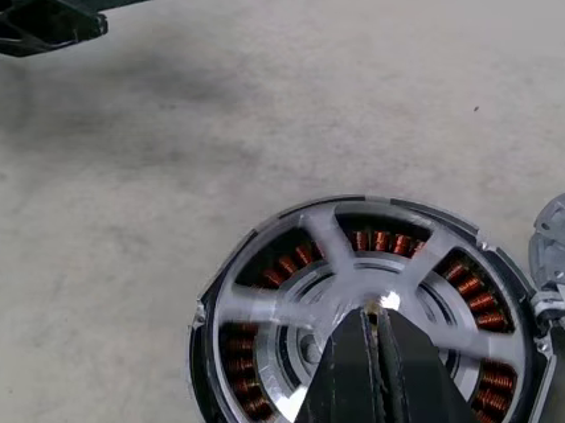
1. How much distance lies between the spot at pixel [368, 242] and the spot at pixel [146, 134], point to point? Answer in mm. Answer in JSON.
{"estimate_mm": 112}
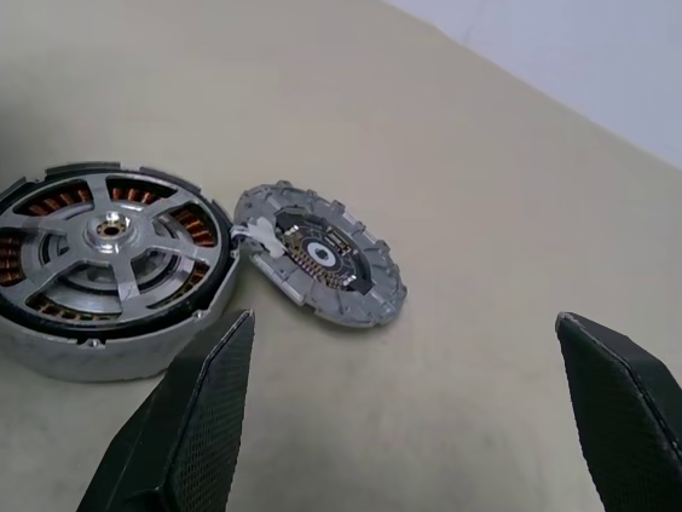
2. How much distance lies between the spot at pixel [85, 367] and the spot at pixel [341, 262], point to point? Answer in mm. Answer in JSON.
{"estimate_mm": 114}
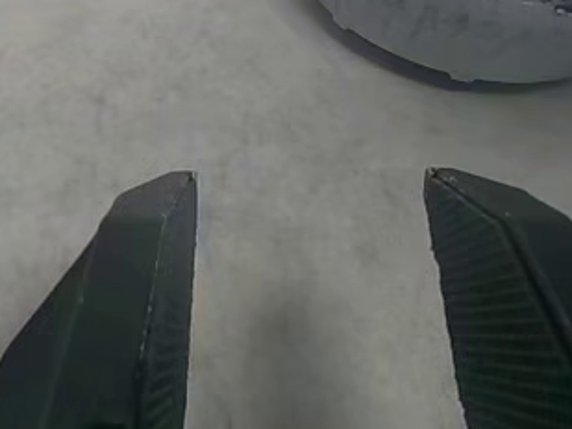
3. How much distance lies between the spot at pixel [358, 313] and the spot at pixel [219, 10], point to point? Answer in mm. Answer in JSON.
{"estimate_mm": 96}
